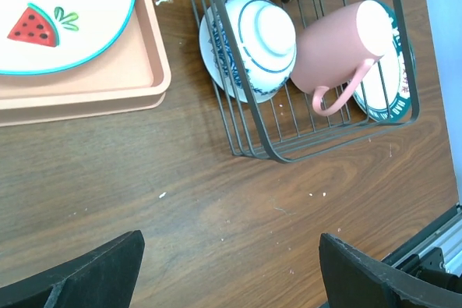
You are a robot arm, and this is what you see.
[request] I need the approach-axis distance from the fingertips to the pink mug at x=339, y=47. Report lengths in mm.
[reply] Depth-wise, along the approach, the pink mug at x=339, y=47 lies in front of the fingers by 247 millimetres.
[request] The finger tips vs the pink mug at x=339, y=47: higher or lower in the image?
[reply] In the image, the finger tips appear lower than the pink mug at x=339, y=47.
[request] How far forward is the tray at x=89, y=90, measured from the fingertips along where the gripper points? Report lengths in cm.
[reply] Projected onto the approach axis, the distance from the fingertips to the tray at x=89, y=90 comes to 16.2 centimetres.
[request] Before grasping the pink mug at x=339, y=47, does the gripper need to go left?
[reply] nope
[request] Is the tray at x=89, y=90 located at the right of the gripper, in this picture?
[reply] nope
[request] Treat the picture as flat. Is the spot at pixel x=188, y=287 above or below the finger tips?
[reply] The spot at pixel x=188, y=287 appears below the finger tips in the picture.
